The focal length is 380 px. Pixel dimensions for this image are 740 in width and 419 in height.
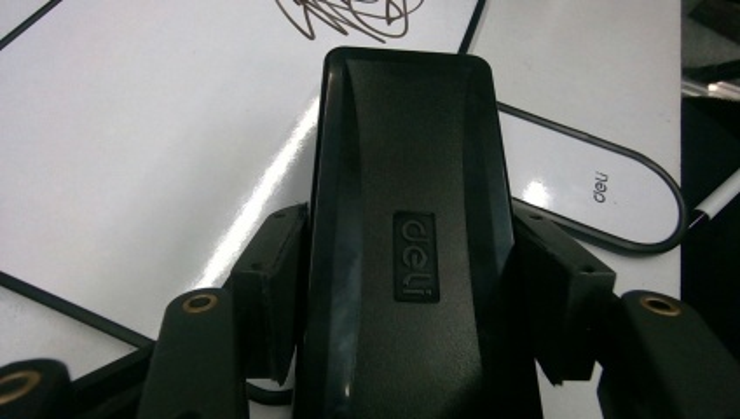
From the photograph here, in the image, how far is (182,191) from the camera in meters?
0.122

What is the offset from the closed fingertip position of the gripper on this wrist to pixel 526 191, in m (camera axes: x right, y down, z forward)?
(0.045, -0.014, 0.018)

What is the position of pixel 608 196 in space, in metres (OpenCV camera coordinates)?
(0.084, -0.005, 0.132)

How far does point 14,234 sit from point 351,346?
112mm

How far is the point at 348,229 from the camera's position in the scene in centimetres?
7.8

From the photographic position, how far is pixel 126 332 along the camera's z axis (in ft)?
0.334

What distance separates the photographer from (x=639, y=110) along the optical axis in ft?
0.519

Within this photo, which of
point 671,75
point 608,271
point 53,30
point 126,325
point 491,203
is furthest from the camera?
point 671,75

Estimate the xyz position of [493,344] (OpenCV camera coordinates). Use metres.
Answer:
(0.023, 0.025, 0.071)

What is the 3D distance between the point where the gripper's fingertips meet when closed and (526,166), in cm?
5.6

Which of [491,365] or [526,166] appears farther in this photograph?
[526,166]

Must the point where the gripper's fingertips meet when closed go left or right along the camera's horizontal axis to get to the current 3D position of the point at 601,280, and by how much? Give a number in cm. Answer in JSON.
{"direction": "right", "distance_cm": 2.8}

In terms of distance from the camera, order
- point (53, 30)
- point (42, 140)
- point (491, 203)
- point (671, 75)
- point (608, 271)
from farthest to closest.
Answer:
point (671, 75) → point (53, 30) → point (42, 140) → point (491, 203) → point (608, 271)

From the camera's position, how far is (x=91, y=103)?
134 millimetres

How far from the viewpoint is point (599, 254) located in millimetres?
122

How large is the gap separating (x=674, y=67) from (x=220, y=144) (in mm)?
200

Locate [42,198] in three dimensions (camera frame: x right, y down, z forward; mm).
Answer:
(-102, -4, 117)

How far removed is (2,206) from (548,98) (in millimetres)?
196

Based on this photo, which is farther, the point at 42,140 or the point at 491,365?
the point at 42,140

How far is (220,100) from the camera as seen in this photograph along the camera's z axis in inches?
5.45

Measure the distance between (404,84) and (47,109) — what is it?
0.127m

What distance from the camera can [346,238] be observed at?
7.7 centimetres

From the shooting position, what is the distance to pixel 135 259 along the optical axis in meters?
0.111

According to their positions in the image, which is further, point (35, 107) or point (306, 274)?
point (35, 107)

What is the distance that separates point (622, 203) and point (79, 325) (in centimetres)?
17.3

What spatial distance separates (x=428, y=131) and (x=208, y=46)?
0.359 feet

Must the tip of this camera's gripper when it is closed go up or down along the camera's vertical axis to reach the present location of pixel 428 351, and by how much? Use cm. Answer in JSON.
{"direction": "down", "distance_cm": 1.9}
